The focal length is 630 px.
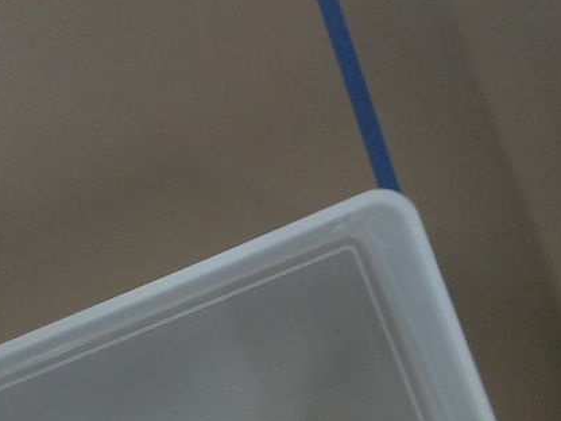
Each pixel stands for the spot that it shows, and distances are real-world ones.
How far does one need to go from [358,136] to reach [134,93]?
11.7 cm

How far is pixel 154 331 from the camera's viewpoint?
31.7 centimetres

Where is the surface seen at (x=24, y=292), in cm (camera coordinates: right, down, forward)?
(-13.3, 4.2, 32.2)

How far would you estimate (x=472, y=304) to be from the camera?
1.031 feet

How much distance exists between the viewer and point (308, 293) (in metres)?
0.32

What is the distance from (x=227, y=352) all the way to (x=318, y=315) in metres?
0.05

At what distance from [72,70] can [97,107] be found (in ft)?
0.08

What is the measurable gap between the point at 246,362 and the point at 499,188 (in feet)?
0.51

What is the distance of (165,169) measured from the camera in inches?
12.73

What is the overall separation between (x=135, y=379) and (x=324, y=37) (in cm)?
20.0

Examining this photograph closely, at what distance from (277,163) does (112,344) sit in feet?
0.41

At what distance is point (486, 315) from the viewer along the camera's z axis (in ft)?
1.03

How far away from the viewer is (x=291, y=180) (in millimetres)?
321

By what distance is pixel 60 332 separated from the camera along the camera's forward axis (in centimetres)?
21.9

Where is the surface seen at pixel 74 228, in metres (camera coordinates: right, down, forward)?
(-0.107, 0.009, 0.323)

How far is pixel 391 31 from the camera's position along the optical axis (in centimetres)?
32.4

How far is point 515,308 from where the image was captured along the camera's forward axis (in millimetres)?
313

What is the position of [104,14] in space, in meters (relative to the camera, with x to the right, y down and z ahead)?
(-0.091, -0.101, 0.330)
